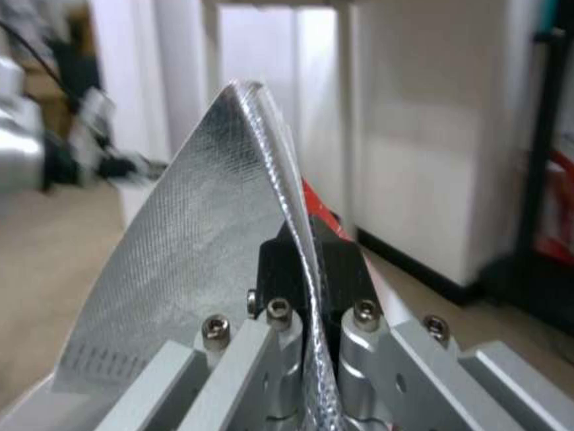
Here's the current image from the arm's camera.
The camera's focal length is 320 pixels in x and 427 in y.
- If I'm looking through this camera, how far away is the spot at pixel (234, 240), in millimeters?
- 162 mm.
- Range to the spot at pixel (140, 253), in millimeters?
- I'd estimate 160 mm.
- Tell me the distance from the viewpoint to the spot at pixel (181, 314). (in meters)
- 0.165 m or so.
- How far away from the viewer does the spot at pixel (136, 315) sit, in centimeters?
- Depth: 16.3 cm.
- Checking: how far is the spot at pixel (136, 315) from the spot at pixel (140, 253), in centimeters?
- Around 2.5 cm, point to point.
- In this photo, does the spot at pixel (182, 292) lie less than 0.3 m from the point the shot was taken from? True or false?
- true
